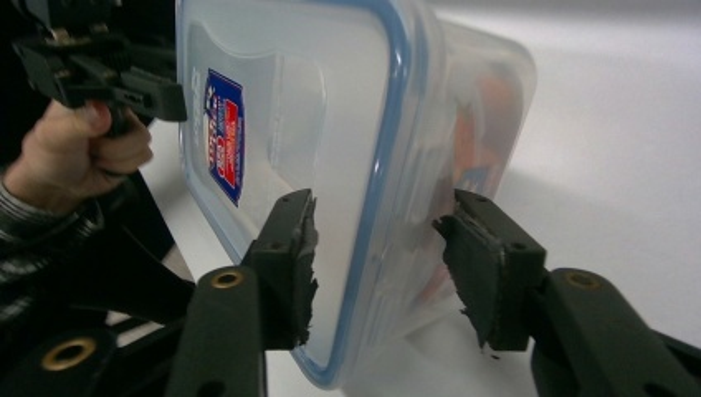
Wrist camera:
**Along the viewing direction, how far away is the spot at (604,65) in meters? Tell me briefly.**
About 0.160 m.

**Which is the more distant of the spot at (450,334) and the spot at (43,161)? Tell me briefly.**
It's the spot at (43,161).

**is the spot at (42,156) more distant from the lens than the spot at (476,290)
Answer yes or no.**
Yes

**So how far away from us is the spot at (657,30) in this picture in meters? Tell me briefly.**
0.153 m from the camera.

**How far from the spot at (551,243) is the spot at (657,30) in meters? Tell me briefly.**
~0.104 m

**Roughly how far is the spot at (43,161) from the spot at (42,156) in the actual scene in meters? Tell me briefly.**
Approximately 0.004 m.

